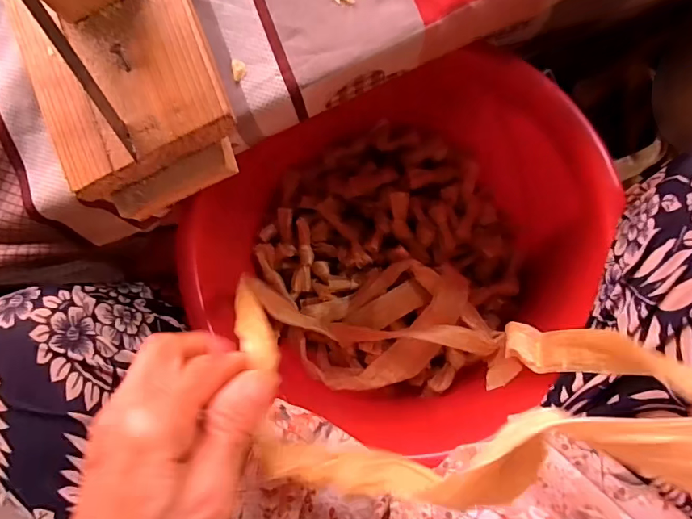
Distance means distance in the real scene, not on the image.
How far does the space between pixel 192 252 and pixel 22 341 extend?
0.438ft

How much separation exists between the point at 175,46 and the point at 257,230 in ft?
0.828

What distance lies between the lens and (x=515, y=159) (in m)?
0.402

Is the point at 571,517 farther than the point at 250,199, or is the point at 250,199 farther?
the point at 250,199

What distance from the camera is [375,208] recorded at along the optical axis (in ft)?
1.539

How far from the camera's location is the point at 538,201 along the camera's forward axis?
40.2cm

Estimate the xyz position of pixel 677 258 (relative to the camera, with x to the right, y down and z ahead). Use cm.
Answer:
(17.4, 0.0, 24.6)

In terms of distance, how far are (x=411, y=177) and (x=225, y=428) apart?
336 mm

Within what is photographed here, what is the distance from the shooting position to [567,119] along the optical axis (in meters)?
0.337

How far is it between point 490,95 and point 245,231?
24.6 centimetres

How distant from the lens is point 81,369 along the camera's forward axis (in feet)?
0.792

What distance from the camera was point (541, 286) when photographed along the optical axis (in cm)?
43.5

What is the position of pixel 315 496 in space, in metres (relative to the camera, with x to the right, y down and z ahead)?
(-0.020, 0.151, 0.288)

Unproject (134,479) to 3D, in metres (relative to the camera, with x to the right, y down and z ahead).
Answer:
(-0.078, 0.081, 0.164)

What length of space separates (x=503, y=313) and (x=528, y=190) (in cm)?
12.3

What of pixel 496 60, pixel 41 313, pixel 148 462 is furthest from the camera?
pixel 496 60

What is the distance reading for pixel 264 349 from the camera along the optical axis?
0.763 feet

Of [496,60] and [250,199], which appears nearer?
[496,60]

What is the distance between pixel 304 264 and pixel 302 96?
0.734ft

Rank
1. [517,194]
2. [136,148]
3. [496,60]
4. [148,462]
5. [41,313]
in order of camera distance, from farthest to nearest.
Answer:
[517,194] > [496,60] > [41,313] > [136,148] > [148,462]

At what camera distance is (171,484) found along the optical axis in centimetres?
16.6

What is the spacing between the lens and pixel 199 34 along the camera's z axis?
22.2 cm

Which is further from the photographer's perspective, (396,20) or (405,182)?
(405,182)
